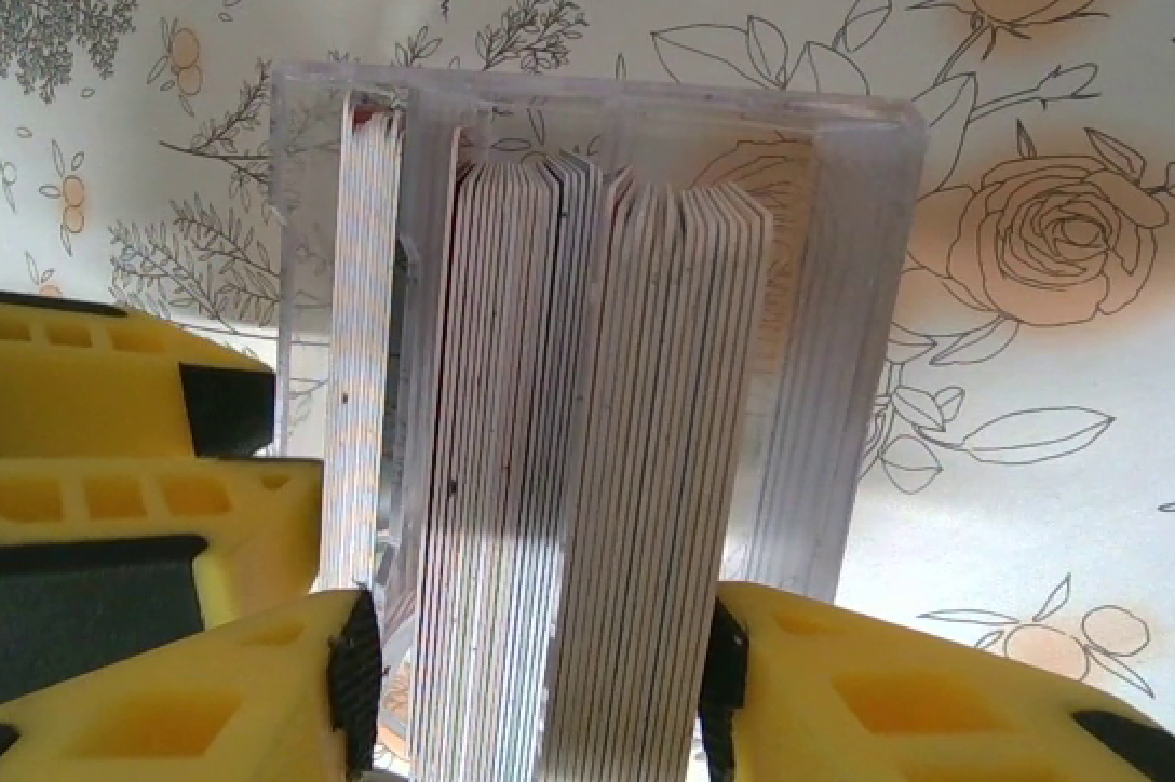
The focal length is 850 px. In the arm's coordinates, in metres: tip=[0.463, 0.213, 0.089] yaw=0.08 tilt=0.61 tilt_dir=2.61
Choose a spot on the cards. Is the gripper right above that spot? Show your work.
Cards: at (564, 476)
Where the gripper would land: (548, 613)
Offset right in the image ~ 0.000 m
Offset up in the image ~ 0.015 m
Image right, in the arm's axes = (cos(yaw), sin(yaw)) = (cos(0.08), sin(0.08)) = (0.997, 0.080)
Image up, in the arm's axes = (-sin(yaw), cos(yaw)) = (-0.080, 0.997)
Move = offset right * image right + offset up * image up = 0.000 * (0.997, 0.080) + 0.015 * (-0.080, 0.997) = (-0.001, 0.015) m
Goal = tip + move = (0.463, 0.213) + (-0.001, 0.015) = (0.462, 0.228) m
Length of the move = sqrt((-0.001)**2 + 0.015**2) = 0.015 m
Lined up (within 0.02 m)? 0.015 < 0.02, so yes
